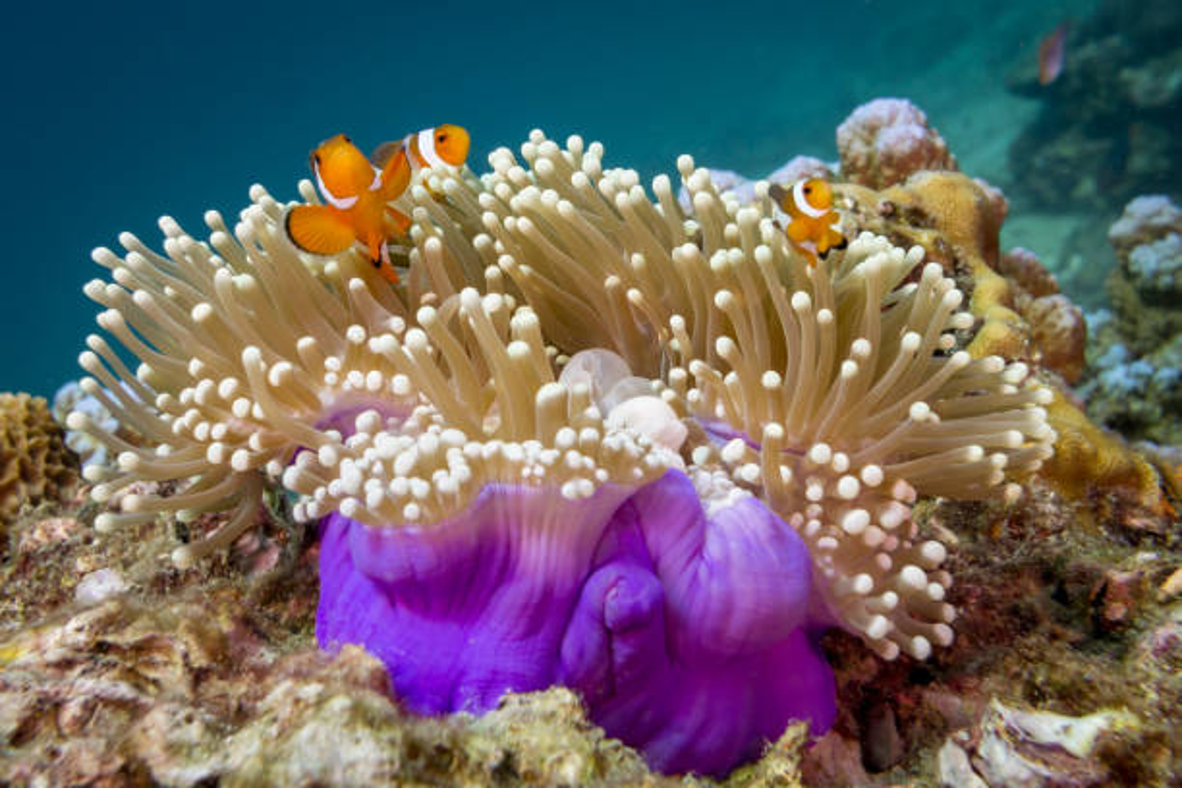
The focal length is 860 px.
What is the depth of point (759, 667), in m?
0.265
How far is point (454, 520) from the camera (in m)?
0.240
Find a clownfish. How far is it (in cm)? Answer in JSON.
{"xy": [352, 203], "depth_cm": 31.4}
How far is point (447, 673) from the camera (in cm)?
24.1
